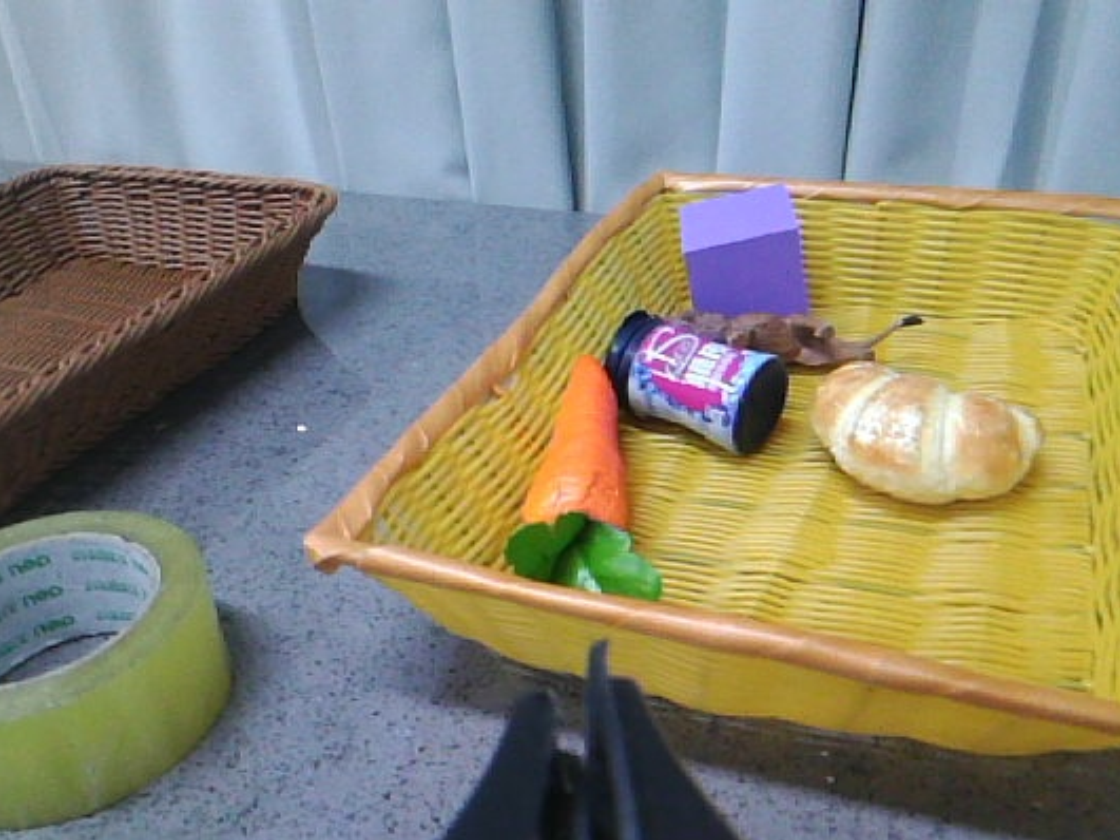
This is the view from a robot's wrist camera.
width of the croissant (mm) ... 52
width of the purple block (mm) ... 59
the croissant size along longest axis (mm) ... 92
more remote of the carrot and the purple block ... purple block
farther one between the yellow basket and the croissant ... croissant
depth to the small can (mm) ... 475
